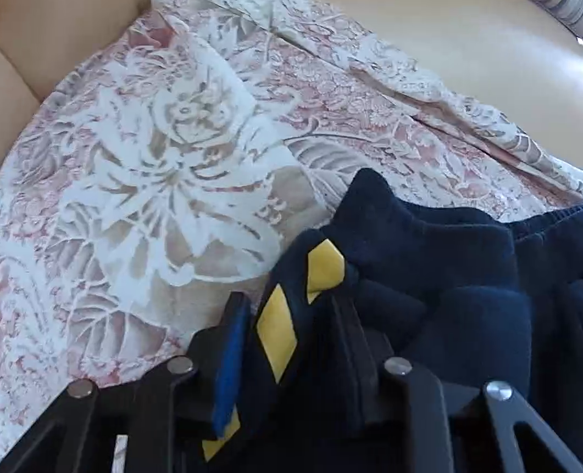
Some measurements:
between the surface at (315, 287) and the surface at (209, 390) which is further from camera the surface at (315, 287)
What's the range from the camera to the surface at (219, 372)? 7.4 cm
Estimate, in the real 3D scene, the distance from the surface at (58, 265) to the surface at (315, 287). 11.5 cm
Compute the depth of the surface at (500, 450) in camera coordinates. 4.7 cm
